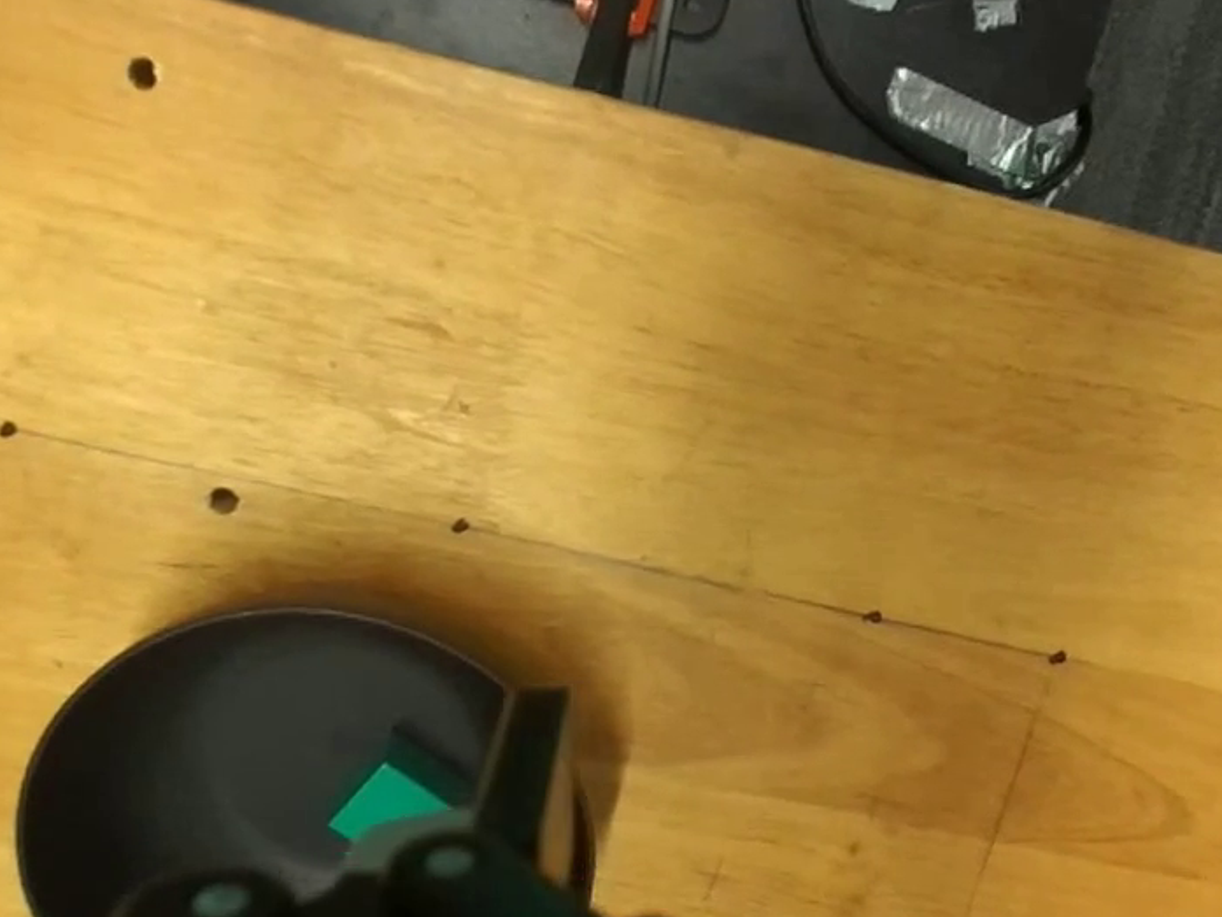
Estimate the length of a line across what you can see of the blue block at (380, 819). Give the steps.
True size ~ 3.1 cm
Opposite edges: (356, 844), (418, 782)
Apparent size = sqrt((418 - 356)**2 + (844 - 782)**2) = 88 px
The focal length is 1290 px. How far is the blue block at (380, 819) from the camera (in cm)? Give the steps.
Distance from the camera = focal length * true size / apparent size = 1290 * 3.1 / 88 = 45.4 cm
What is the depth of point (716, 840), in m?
0.469
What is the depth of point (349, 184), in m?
0.394
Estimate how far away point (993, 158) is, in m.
0.518
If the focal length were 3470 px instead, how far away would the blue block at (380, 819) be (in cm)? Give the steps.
Distance from the camera = focal length * true size / apparent size = 3470 * 3.1 / 88 = 122.2 cm
